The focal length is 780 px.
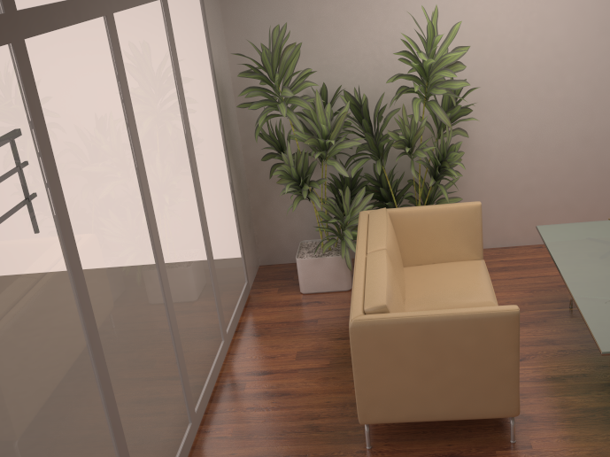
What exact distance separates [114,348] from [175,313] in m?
0.96

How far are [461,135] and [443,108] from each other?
319 mm

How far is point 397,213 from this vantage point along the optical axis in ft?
18.2

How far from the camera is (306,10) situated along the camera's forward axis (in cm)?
627

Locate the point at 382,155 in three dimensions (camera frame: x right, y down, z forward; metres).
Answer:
(0.59, -0.56, 6.08)

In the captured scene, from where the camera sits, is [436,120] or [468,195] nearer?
[436,120]

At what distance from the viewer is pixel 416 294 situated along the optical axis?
5121mm

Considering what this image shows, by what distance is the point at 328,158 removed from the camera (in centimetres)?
584

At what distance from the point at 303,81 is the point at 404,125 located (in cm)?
83

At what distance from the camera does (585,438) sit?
4.12 metres

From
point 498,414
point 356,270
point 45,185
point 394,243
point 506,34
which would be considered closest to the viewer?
point 45,185

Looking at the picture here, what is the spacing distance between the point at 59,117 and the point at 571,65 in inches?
174

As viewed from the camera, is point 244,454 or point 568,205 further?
point 568,205

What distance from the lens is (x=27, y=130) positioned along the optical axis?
2.84 meters

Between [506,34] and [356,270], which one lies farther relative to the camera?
[506,34]

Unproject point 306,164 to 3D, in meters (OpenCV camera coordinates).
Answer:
(0.01, -0.48, 5.98)

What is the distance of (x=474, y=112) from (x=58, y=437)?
15.0ft

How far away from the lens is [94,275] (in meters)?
3.31

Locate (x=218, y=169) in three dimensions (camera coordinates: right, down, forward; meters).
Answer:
(-0.63, -0.42, 5.74)

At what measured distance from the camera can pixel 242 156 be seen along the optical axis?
669cm

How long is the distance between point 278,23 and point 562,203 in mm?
2768

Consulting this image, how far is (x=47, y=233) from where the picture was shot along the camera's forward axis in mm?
2910

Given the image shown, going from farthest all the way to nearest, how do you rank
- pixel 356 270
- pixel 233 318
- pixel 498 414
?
pixel 233 318 → pixel 356 270 → pixel 498 414
